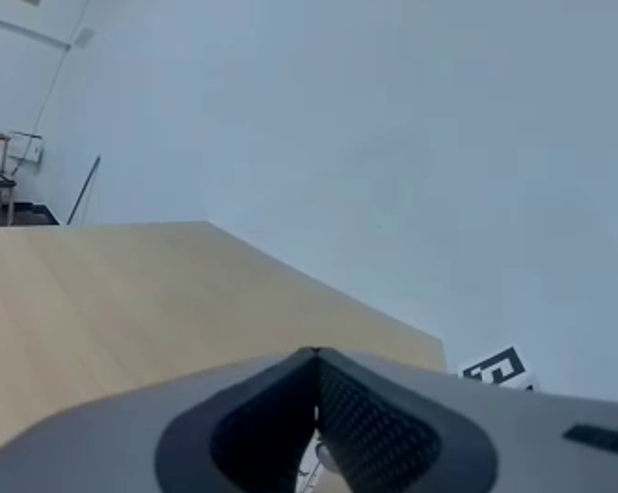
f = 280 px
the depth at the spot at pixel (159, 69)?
46.5 inches
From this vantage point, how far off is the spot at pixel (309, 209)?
37.5 inches
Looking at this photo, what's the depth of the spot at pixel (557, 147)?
24.2 inches
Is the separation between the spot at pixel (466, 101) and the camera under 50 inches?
yep
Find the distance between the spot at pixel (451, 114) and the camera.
28.5 inches
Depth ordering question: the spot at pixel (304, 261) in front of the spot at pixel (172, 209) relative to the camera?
yep
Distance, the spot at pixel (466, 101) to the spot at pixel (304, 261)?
29.2 inches
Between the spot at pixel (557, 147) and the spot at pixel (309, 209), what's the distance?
31.5 inches
